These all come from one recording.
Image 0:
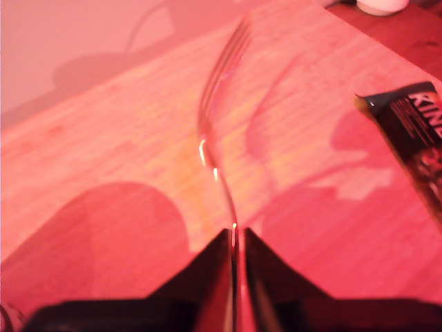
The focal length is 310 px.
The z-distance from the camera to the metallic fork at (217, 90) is 22.2 centimeters.
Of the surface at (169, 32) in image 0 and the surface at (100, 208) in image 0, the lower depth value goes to the surface at (100, 208) in image 0.
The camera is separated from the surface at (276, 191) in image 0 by 17.8 centimeters.
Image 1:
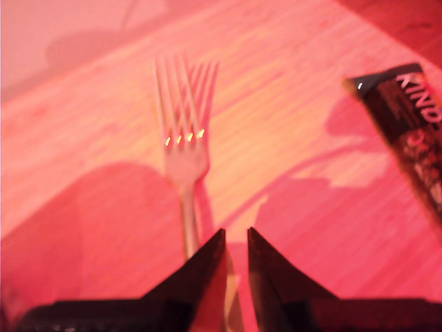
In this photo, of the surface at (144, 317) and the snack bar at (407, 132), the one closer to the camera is the surface at (144, 317).
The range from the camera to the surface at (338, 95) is 20.2 centimeters.
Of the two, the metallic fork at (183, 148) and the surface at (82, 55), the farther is the surface at (82, 55).
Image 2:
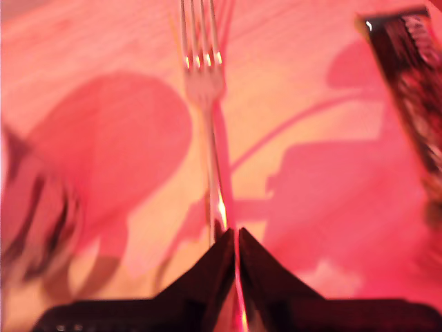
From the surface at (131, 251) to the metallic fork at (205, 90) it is 10.8 centimeters.
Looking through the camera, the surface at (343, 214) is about 18.1 centimeters away.
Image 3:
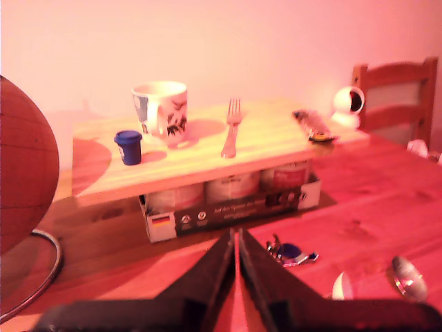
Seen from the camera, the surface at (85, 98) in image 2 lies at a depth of 19.9 centimeters.
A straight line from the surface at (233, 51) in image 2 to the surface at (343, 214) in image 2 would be 12.8 centimeters long.
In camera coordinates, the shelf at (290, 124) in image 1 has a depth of 19.3 centimeters.
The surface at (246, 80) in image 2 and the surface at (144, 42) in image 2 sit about 7.4 centimeters from each other.
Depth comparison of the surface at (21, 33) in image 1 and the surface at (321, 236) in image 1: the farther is the surface at (21, 33) in image 1.
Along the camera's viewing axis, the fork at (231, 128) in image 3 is 54.3 centimeters out.
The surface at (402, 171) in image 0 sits 17.9 centimeters from the camera.
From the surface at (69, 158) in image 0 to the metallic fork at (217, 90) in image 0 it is 10.8 centimeters.
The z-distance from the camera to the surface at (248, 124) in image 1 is 19.5 centimeters.
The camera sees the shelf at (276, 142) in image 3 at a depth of 49.4 centimeters.
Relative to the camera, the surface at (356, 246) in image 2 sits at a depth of 17.6 centimeters.
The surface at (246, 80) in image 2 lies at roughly 20.6 centimeters from the camera.
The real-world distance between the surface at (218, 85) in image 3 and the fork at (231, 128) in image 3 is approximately 28.3 centimeters.
